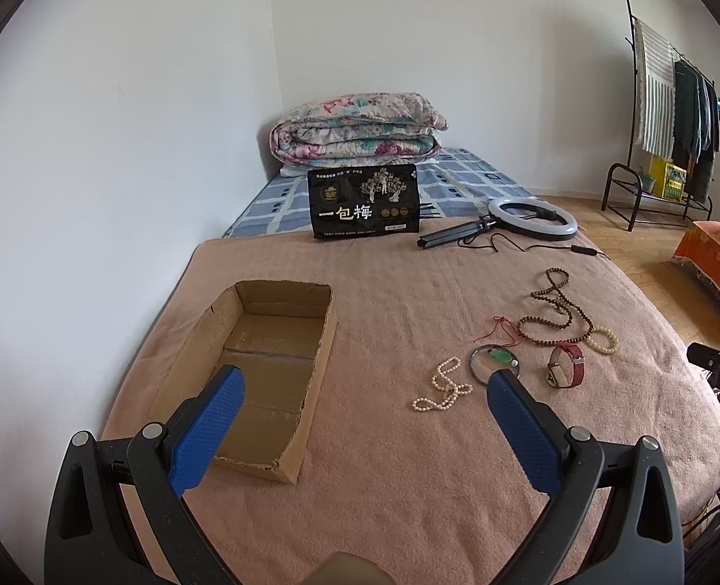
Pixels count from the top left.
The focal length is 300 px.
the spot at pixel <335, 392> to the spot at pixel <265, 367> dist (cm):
10.1
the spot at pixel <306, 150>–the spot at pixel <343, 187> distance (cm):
64.8
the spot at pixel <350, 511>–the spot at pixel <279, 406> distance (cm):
14.7
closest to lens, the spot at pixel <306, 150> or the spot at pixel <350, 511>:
spot at pixel <350, 511>
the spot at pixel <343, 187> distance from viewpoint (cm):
59.6
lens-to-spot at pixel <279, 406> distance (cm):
31.8
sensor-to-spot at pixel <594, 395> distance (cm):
27.5
